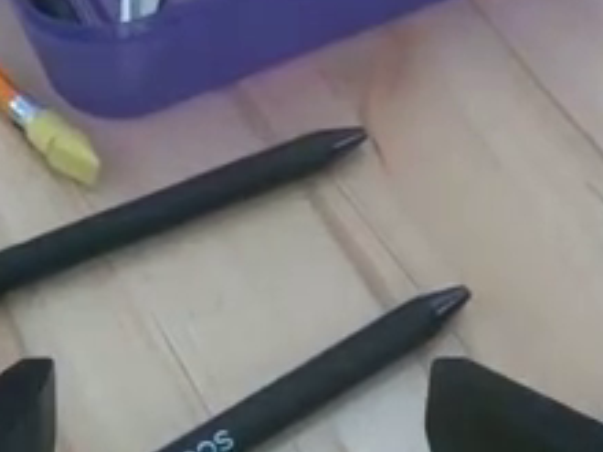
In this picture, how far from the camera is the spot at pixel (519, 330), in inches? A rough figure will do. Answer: Around 8 inches.
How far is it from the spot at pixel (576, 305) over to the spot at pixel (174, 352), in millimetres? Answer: roughly 92 millimetres
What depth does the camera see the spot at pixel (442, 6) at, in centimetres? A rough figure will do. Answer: Approximately 26 centimetres.
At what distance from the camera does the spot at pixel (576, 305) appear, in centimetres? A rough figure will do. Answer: 21 centimetres, roughly.
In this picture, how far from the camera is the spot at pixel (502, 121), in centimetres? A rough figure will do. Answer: The camera is 24 centimetres from the spot at pixel (502, 121).
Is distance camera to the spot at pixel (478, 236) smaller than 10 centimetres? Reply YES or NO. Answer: NO
